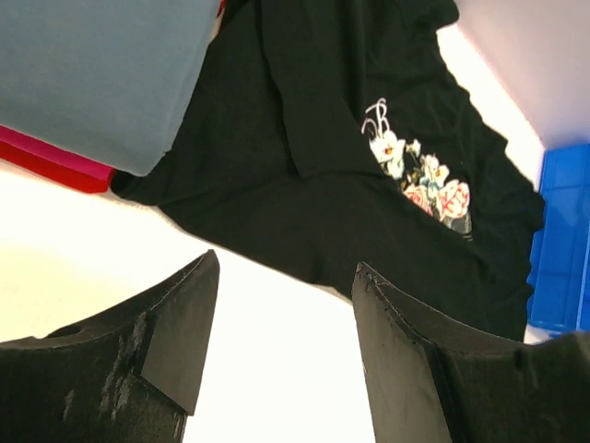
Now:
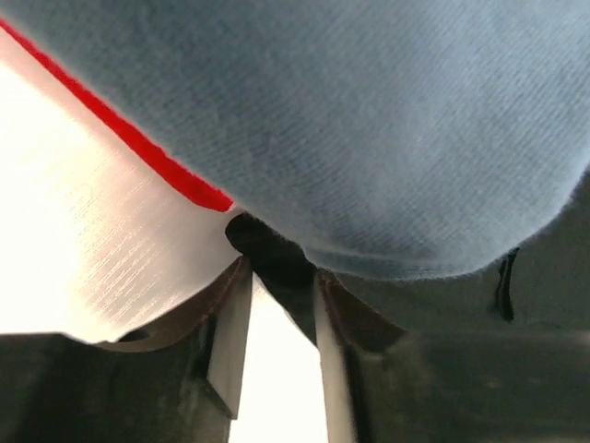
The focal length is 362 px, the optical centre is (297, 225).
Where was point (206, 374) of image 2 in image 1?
on the gripper
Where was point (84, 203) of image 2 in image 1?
[28, 213]
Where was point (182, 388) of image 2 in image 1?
on the gripper
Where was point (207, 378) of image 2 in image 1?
on the gripper
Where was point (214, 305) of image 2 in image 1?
on the gripper
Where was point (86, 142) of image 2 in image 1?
[17, 181]
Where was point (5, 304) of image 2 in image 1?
[4, 279]
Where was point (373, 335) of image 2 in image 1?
on the gripper
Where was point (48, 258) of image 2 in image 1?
[19, 248]
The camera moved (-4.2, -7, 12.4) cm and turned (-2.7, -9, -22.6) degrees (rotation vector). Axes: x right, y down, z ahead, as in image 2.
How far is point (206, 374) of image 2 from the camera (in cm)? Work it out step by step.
Same point in image 1: it moves with the camera, so can't triangulate
Depth by eye ≈ 8.3 cm
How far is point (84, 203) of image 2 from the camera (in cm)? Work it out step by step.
Same point in image 1: (28, 213)
Lens distortion: small
With the camera's turn undone = (28, 213) rotated by (2.7, 9, 22.6) degrees = (130, 115)
Parallax in y = 115 − 203 = -88 px
Pixels from centre = 115 − 225 = -110 px
Depth = (focal length × move down − pixels from centre × move ahead) / parallax = (362 × (-7) − (-110) × 12.4) / (-88) = (-2534 − (-1364)) / (-88) = -1170 / (-88) = 13.3 cm
